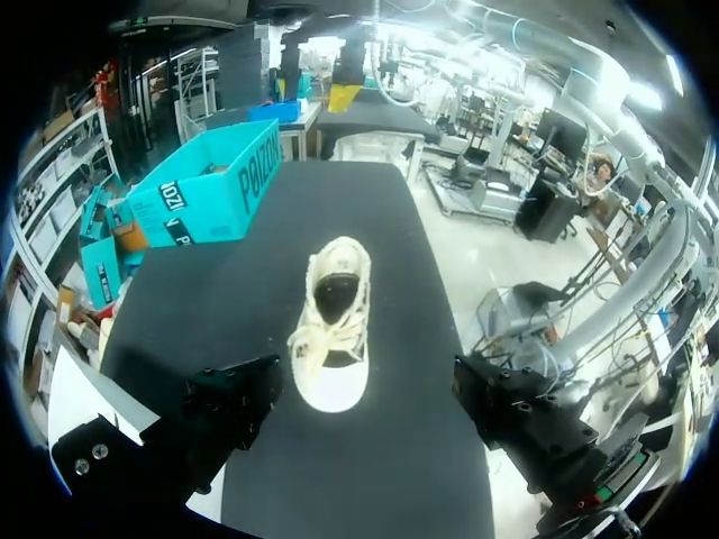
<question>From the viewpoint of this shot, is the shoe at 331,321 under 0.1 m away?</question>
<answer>nope</answer>
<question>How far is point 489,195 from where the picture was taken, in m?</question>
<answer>1.703 m from the camera.</answer>
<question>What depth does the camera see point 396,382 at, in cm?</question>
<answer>Close to 29.8 cm.</answer>
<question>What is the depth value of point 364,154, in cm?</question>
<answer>Point 364,154 sits about 258.0 cm away.</answer>
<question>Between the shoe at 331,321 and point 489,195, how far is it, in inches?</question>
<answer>About 75.7 in apart.</answer>
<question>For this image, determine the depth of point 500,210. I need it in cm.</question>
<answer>Roughly 180.7 cm.</answer>
